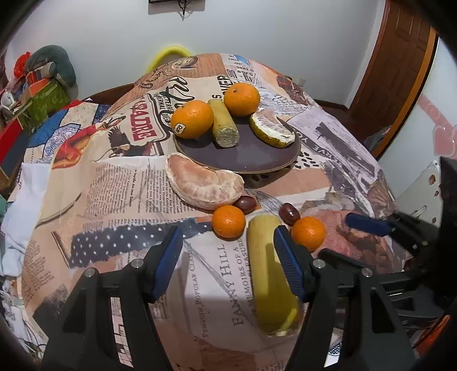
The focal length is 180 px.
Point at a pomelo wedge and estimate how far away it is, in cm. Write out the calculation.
Position in the image: (204, 185)
Endpoints: (195, 206), (208, 168)
Apparent span = sqrt((208 - 195)^2 + (206 - 168)^2) = 40 px
True span ≈ 4.4 cm
Depth = focal length * true span / apparent span = 180 * 4.4 / 40 = 19.8 cm
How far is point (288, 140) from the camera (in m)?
0.248
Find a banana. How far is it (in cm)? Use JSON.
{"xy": [271, 274], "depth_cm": 12.6}
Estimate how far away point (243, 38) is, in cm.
106.1
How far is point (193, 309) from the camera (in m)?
0.118
